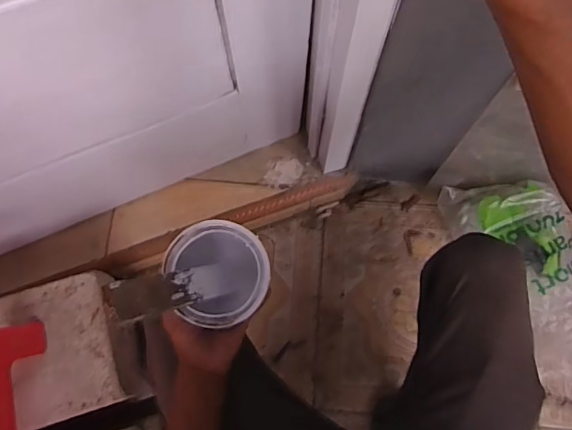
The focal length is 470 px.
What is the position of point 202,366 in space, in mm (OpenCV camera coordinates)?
(-96, 173, 542)

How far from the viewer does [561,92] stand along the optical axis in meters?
0.24

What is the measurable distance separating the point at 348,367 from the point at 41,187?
0.59 meters

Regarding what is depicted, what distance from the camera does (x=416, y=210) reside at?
0.95 m

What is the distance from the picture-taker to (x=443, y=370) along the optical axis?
1.900ft

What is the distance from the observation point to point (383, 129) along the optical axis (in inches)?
29.02

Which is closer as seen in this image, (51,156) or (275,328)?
(51,156)

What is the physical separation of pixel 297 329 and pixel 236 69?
1.557 ft

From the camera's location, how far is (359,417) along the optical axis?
83.3 cm

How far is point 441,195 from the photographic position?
0.90 m

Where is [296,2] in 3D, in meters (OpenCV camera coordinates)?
(0.013, -0.250, 0.556)

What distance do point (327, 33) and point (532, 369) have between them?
47.2cm

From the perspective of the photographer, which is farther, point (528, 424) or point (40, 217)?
point (40, 217)

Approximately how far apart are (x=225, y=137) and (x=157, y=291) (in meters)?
0.42

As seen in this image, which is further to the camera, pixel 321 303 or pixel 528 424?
pixel 321 303

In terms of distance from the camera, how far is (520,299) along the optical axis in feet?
2.00

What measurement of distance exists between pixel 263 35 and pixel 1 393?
54.0 centimetres

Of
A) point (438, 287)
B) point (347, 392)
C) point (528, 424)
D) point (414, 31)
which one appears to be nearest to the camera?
point (414, 31)

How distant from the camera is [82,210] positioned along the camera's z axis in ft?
2.78

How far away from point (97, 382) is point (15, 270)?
30.2 centimetres

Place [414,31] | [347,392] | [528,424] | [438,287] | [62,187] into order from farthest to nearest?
[347,392] > [62,187] > [438,287] > [528,424] > [414,31]

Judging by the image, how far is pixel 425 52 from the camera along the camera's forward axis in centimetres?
54.1

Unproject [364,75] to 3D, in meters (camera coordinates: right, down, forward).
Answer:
(0.097, -0.173, 0.589)
